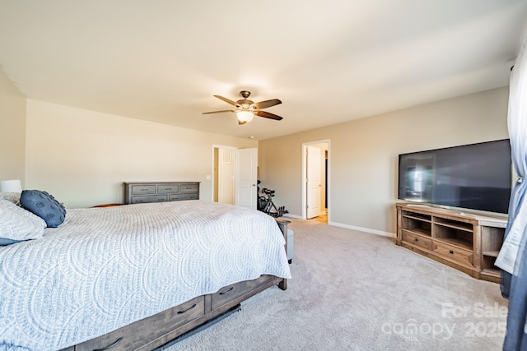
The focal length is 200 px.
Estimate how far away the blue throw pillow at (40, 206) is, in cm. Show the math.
Edges: (22, 190), (62, 223)
True size ≈ 35.9 cm
Size in pixels = √((62 − 22)² + (223 − 190)²) = 52 px
Distance from the camera = focal length × true size / size in pixels = 200 × 35.9 / 52 = 138.1 cm
